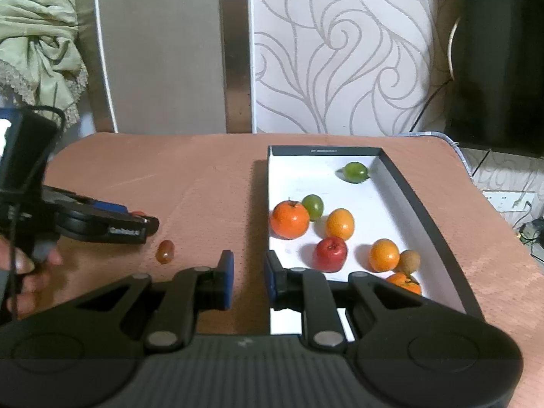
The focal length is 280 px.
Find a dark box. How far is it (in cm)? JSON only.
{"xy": [429, 220], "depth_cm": 25.1}
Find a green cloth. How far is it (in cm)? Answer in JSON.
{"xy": [32, 26], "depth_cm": 37.5}
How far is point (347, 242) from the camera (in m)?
0.286
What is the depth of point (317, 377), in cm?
4.3
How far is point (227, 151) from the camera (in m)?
0.484
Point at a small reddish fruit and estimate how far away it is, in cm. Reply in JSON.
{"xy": [166, 252], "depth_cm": 27.0}
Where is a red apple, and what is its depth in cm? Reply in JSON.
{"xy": [330, 253], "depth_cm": 23.6}
